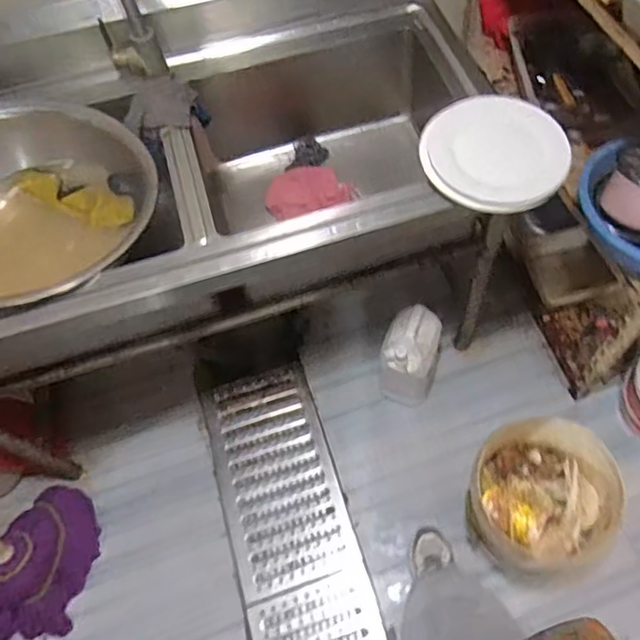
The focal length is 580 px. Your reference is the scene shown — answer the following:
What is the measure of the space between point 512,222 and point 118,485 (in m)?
1.31

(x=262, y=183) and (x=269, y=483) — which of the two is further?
(x=269, y=483)

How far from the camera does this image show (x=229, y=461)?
1576mm

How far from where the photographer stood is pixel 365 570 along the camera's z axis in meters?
1.42

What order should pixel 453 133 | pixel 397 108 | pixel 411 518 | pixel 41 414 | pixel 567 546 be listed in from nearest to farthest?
1. pixel 453 133
2. pixel 567 546
3. pixel 397 108
4. pixel 411 518
5. pixel 41 414

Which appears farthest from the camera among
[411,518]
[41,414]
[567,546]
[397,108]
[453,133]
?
[41,414]

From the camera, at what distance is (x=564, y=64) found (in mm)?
1426

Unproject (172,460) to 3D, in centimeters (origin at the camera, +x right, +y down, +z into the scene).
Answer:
(-38.5, 37.4, 160.5)

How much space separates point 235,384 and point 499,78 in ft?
3.51

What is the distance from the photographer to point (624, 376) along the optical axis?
1424mm

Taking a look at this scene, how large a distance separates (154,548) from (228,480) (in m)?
0.24

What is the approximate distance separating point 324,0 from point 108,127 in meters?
0.50

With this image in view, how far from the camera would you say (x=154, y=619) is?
145.5cm

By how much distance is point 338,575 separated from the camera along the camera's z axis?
1.43m

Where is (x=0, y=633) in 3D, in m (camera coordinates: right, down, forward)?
(-0.723, 0.717, 1.439)

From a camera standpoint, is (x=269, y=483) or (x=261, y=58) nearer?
(x=261, y=58)

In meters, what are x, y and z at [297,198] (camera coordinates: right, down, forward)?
(-0.047, -0.273, 1.305)

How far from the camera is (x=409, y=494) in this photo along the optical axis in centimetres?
148.5

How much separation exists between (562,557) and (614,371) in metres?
0.53

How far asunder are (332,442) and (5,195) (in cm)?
93.5

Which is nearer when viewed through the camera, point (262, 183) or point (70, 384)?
point (262, 183)

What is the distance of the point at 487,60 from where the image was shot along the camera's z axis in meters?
1.41

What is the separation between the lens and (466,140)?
3.203ft
